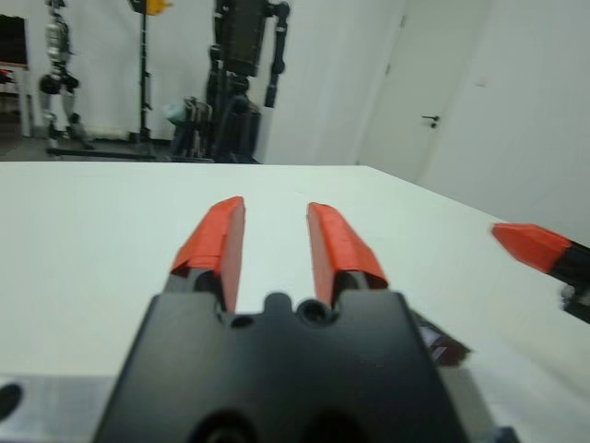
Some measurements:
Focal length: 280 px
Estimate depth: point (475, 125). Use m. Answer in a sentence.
Measured from the camera, point (475, 125) is 2.23 m away.
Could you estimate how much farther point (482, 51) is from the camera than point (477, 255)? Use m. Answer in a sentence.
Point (482, 51) is farther from the camera than point (477, 255) by 1.65 m.
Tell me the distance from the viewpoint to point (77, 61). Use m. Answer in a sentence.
Along the camera's viewing axis, point (77, 61) is 2.25 m out.
